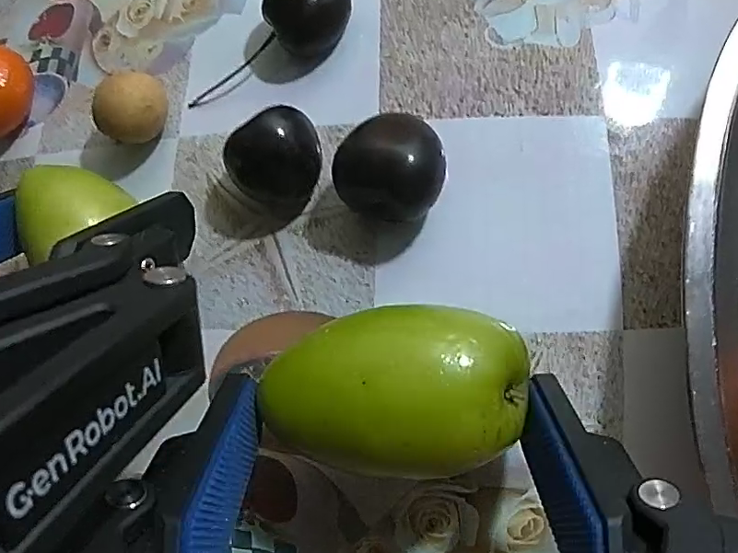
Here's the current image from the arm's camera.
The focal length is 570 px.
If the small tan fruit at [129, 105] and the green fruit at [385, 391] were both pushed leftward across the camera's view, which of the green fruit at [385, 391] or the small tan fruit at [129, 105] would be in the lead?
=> the small tan fruit
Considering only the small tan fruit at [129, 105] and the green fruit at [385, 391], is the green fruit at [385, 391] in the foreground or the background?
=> the foreground
